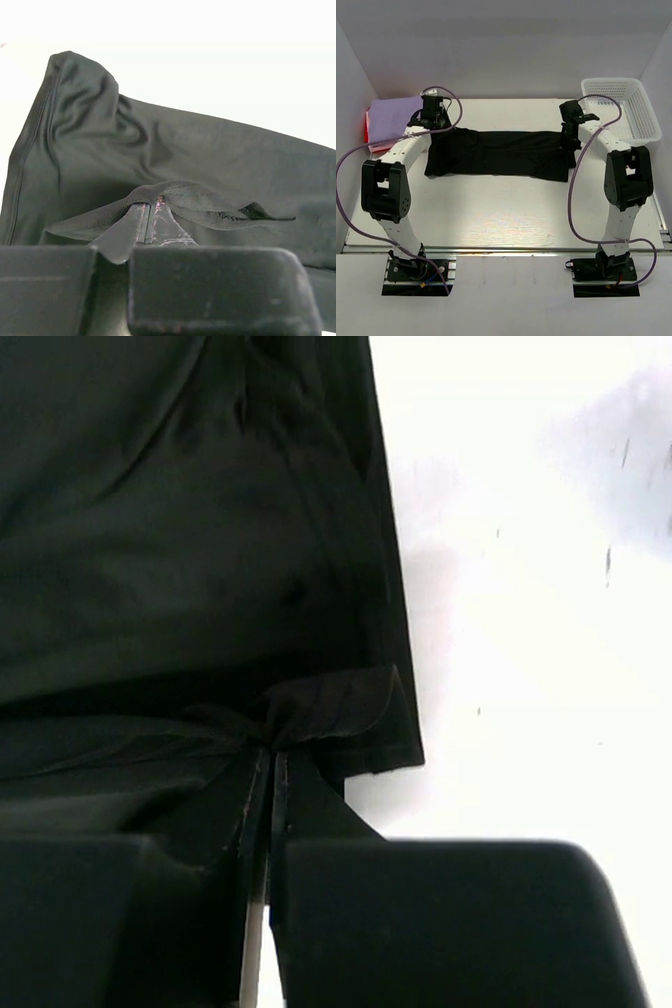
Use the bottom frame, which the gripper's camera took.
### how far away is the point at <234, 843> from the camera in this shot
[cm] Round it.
approx. 7 cm

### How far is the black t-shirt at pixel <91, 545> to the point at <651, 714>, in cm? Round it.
approx. 21 cm

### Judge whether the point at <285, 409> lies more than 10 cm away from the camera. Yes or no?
yes

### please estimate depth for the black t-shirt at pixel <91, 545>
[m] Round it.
approx. 0.17 m

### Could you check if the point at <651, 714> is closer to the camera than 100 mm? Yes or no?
no

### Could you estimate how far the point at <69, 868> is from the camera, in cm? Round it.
approx. 3 cm

